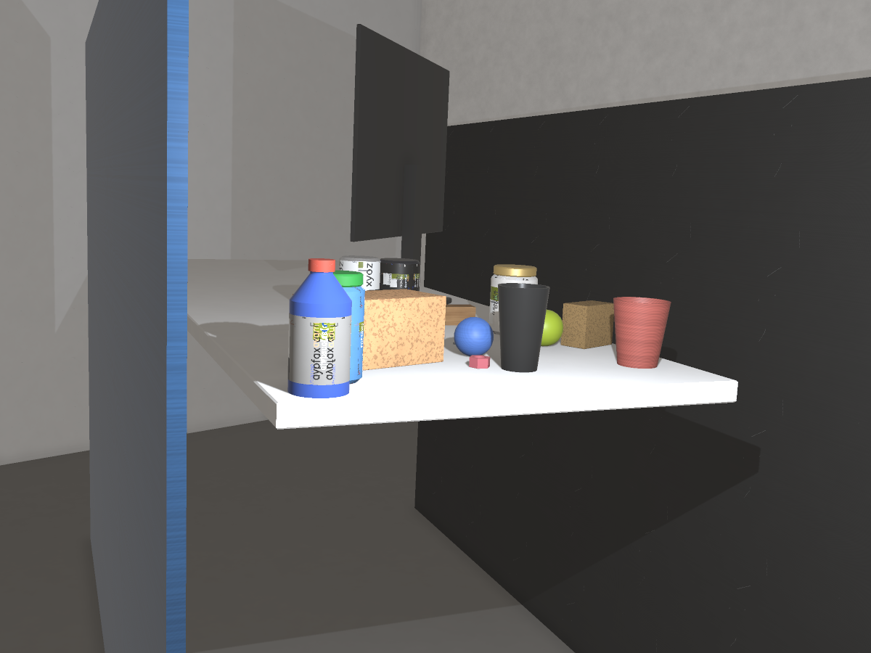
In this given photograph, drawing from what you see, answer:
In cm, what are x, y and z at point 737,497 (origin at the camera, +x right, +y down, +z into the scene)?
(54.8, 31.0, 169.2)

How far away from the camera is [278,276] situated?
2.35 metres

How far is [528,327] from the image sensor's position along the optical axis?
3.997 feet

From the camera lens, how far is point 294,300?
1.03m

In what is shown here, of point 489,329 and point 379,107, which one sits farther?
point 379,107

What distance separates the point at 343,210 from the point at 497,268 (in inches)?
117.55

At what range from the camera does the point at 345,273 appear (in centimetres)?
110.1

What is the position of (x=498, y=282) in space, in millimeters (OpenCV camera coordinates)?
(103, -72, 1536)

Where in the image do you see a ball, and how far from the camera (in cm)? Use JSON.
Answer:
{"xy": [473, 337], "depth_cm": 130.4}

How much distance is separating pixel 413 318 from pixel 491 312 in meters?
0.34

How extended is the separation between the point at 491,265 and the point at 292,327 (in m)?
1.62

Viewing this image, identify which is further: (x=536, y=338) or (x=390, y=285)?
(x=390, y=285)

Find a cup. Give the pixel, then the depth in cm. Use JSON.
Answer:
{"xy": [639, 330], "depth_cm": 128.4}

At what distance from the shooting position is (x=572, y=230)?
2.21 metres

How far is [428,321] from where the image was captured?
4.122 feet

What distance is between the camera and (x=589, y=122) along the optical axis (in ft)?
6.99

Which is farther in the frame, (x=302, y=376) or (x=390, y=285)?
(x=390, y=285)

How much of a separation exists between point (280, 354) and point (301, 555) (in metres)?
1.60

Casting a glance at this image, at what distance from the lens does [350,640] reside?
2241 mm
